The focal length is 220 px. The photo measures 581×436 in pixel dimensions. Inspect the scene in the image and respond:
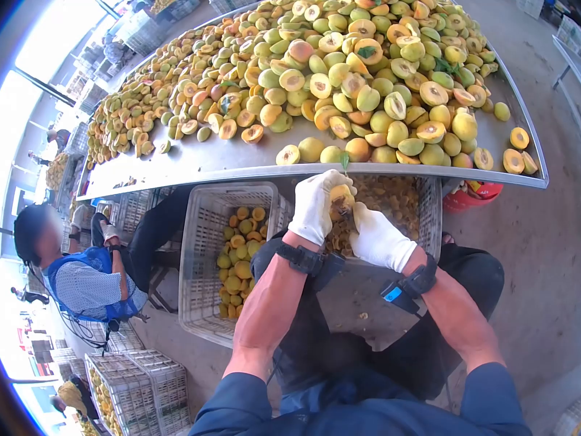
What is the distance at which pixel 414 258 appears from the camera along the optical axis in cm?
28.3

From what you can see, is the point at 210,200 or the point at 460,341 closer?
the point at 460,341

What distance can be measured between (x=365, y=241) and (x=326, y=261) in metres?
0.070

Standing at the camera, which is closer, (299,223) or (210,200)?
(299,223)

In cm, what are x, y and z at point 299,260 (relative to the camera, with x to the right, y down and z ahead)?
(1.4, 6.3, 32.6)

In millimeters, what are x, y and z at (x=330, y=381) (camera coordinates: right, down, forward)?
(73, 339, 365)

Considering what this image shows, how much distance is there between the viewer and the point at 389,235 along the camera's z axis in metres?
0.306

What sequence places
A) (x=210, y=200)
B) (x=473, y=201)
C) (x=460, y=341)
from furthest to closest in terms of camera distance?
(x=210, y=200)
(x=473, y=201)
(x=460, y=341)

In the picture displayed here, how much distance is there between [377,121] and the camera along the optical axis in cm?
41.3

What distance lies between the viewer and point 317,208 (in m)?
0.329

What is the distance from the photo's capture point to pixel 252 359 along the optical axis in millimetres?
273

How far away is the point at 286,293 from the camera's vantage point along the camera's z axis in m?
0.329

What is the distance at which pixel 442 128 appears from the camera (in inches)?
13.45

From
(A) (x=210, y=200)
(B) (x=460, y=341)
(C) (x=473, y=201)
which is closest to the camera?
(B) (x=460, y=341)

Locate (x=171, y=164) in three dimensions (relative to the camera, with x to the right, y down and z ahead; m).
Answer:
(-0.408, -0.180, 0.664)

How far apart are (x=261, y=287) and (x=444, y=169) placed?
402 millimetres

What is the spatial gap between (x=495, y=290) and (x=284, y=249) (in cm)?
37.4

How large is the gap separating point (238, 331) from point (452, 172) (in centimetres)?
48.4

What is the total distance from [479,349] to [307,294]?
309 mm

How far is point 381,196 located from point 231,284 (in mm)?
639

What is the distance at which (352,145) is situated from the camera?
0.441m

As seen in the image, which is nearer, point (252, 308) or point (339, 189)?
point (252, 308)

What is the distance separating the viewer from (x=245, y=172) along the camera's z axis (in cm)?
50.3
